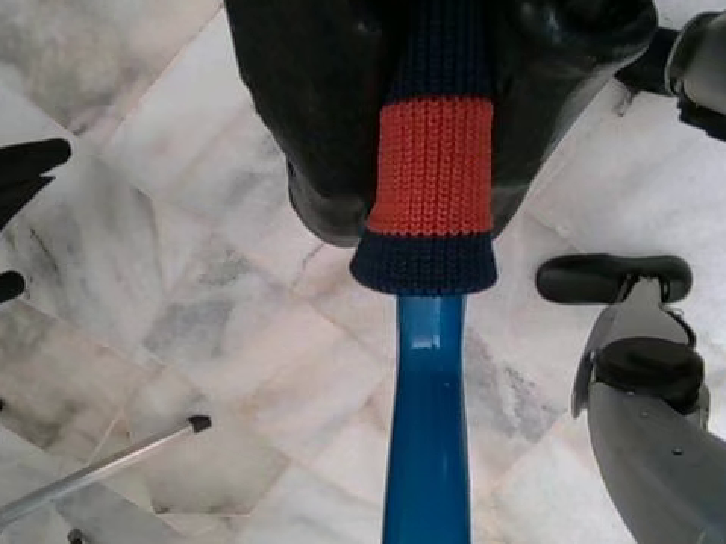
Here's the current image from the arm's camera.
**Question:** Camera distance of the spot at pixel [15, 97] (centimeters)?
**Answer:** 90.1 cm

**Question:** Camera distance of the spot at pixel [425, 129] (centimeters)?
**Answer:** 6.1 cm

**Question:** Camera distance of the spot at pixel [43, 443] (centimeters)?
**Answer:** 110.1 cm

